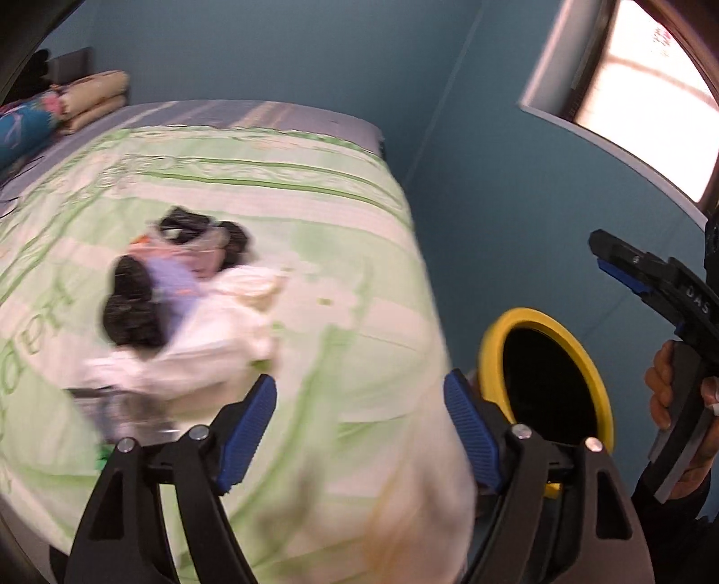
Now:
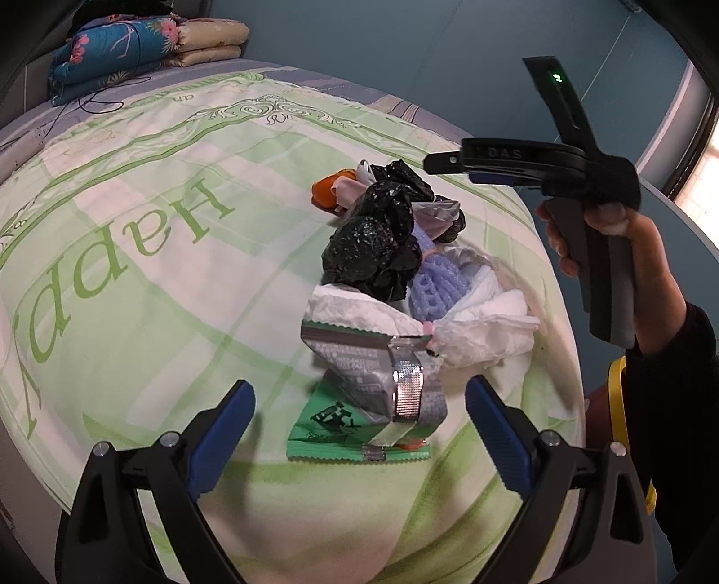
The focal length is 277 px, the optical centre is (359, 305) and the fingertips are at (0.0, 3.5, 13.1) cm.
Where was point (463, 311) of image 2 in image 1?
[165, 352]
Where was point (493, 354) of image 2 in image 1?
[202, 382]
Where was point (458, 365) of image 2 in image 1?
[171, 397]
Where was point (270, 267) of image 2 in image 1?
[88, 343]
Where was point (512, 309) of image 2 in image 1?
[209, 337]
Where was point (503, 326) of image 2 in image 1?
[189, 359]
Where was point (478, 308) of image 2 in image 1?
[174, 347]
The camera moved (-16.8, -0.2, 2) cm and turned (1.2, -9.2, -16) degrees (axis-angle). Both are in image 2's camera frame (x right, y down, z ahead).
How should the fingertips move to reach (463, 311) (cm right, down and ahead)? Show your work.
Same point in image 1: (165, 352)
Lens distortion: too large to triangulate
Depth ≈ 14.6 cm
Right of the camera ≈ 5.8 cm
Down from the camera ≈ 0.3 cm
From the fingertips = (right, down, depth) - fingertips = (5.8, 0.3, 14.6) - (0.0, 3.5, 13.1) = (5.8, -3.2, 1.5) cm
Between the fingers? no
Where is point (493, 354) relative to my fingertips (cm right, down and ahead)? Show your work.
Same point in image 1: (202, 382)
Lens distortion: too large to triangulate
Depth ≈ 14.2 cm
Right of the camera ≈ 7.6 cm
Down from the camera ≈ 2.8 cm
From the fingertips = (right, down, depth) - fingertips = (7.6, 2.8, 14.2) - (0.0, 3.5, 13.1) = (7.6, -0.7, 1.1) cm
Between the fingers? no
